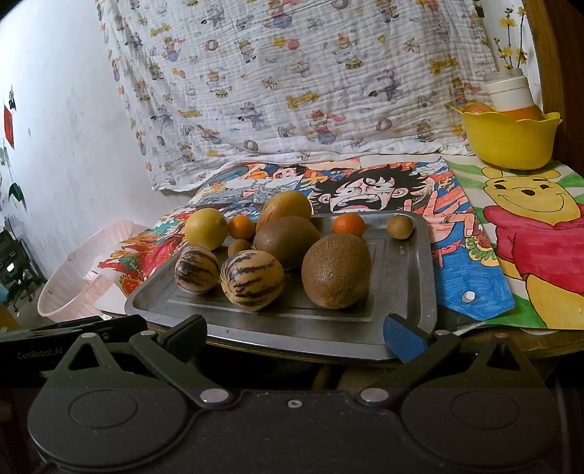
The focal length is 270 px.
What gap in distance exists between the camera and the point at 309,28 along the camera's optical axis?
1.384 feet

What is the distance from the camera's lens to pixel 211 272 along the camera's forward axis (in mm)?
257

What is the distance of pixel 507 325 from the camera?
0.435 feet

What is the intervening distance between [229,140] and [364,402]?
0.676 m

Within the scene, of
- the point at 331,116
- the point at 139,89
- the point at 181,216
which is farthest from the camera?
the point at 139,89

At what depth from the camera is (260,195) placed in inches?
19.75

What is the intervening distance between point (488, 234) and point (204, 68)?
2.228 feet

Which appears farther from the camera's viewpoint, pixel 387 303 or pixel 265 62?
pixel 265 62

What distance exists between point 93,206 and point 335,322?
4.443 ft

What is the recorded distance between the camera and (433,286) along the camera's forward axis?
0.589 feet

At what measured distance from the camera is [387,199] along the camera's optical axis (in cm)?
35.5

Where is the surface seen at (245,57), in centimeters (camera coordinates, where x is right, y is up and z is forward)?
(-11.1, 43.4, 49.2)

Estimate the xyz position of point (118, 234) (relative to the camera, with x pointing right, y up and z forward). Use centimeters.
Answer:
(-76.3, 7.4, 100.1)

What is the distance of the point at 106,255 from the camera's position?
35.8cm

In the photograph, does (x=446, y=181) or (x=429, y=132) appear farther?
(x=429, y=132)

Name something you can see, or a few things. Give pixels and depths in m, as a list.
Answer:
- tray [408, 291]: 0.201 m
- lemon [206, 228]: 0.328 m
- bowl [511, 138]: 0.292 m

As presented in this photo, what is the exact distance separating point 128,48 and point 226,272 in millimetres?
855

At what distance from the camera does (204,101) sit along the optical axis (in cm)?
59.0
